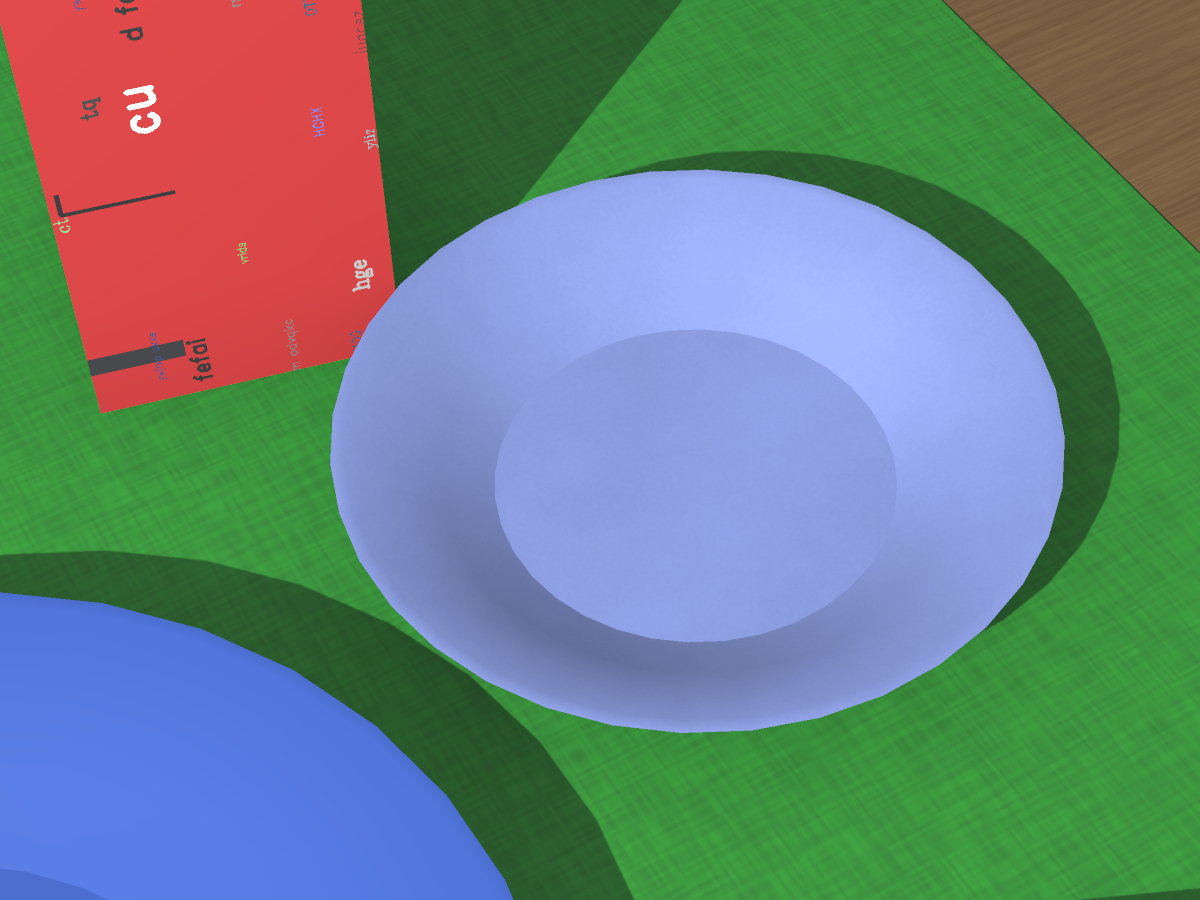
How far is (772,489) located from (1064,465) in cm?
6.7

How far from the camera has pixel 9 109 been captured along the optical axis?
2.227ft

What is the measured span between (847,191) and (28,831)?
257mm

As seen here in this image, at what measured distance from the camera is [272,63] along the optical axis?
54.6 cm

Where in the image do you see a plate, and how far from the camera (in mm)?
(697,451), 595 mm

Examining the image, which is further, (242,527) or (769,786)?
(242,527)

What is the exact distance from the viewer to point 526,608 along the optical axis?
563 mm

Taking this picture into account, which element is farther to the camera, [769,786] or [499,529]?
[499,529]

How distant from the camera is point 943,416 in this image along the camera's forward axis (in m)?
0.592

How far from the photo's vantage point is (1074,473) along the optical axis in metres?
0.594

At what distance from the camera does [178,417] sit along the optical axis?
24.03 inches

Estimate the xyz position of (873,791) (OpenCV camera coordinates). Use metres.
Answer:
(0.056, 0.070, 0.541)

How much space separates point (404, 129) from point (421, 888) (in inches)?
9.20

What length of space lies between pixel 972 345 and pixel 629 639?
4.23 inches

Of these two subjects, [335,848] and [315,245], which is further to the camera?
[315,245]

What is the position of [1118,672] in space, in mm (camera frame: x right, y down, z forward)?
(110, 47, 559)

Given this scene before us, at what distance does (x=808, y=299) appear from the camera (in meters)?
0.617

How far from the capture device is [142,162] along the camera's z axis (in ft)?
1.826
